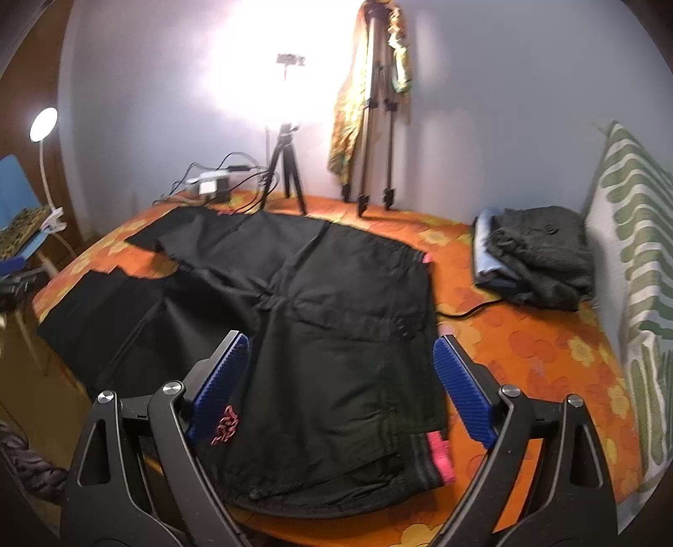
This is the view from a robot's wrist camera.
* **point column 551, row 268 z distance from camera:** 29.6 centimeters
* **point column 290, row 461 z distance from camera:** 16.5 centimeters
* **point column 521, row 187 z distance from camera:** 48.5 centimeters
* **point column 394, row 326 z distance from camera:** 29.9 centimeters
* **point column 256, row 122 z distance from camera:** 59.0 centimeters
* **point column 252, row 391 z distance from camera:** 21.7 centimeters
